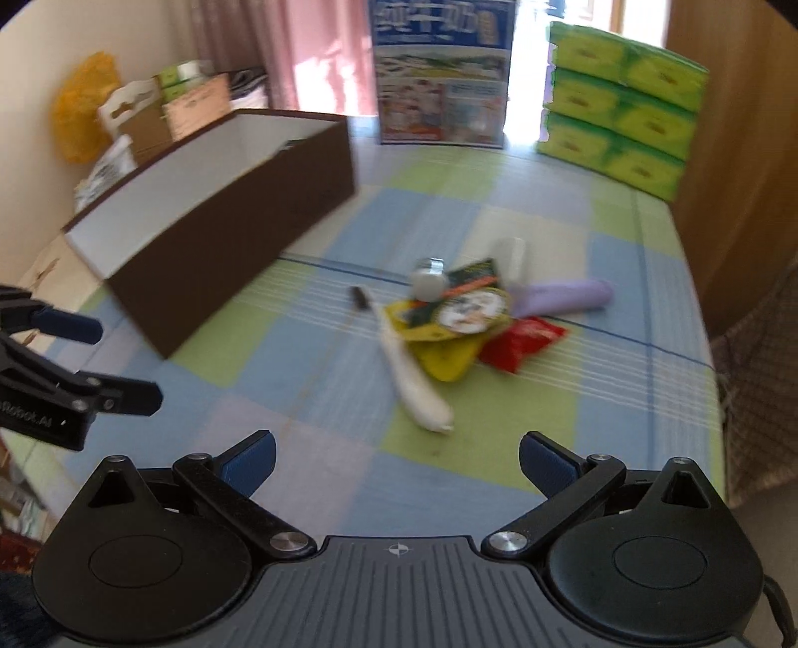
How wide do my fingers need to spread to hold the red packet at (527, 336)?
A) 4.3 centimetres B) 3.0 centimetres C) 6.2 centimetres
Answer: B
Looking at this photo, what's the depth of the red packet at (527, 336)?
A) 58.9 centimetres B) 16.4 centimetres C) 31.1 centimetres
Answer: C
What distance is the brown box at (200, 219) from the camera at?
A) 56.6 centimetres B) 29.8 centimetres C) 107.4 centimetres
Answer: B
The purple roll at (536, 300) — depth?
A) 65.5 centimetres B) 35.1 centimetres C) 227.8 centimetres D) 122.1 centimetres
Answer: B
